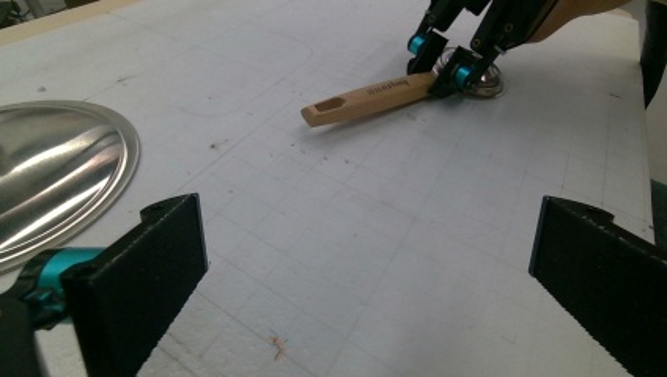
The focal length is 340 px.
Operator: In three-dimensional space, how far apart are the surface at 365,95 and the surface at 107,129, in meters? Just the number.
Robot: 0.18
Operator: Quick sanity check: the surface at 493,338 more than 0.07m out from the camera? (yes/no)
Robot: Yes
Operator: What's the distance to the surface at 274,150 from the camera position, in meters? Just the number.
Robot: 0.23
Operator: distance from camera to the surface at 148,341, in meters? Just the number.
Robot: 0.07
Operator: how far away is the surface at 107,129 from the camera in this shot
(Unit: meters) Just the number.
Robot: 0.23
